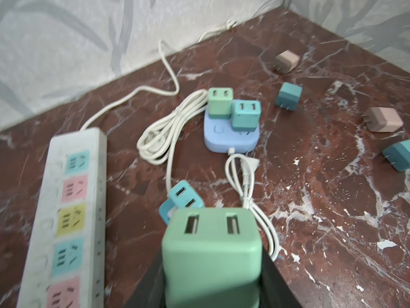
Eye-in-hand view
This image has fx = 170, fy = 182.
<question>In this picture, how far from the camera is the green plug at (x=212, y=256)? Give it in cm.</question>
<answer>about 6.5 cm</answer>
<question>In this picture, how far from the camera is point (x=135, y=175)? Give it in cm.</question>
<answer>about 30.4 cm</answer>
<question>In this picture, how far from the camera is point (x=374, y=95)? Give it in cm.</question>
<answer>about 36.1 cm</answer>
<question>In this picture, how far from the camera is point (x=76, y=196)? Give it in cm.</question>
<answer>about 26.1 cm</answer>
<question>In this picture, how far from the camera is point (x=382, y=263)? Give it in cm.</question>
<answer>about 22.0 cm</answer>
